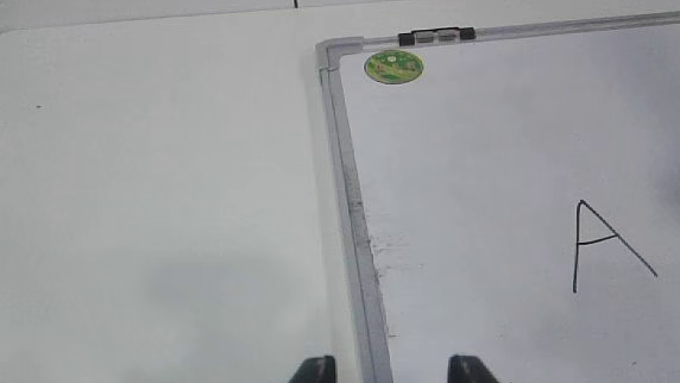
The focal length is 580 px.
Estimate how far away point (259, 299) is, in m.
0.381
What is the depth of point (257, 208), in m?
0.433
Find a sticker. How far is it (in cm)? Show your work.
Position in the image: (389, 67)
Endpoints: (365, 67), (422, 67)
Apparent size = 422 − 365 = 57 px
True size ≈ 5.3 cm
Distance from the camera = focal length × true size / apparent size = 580 × 5.3 / 57 = 53.9 cm
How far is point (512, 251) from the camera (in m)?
0.401
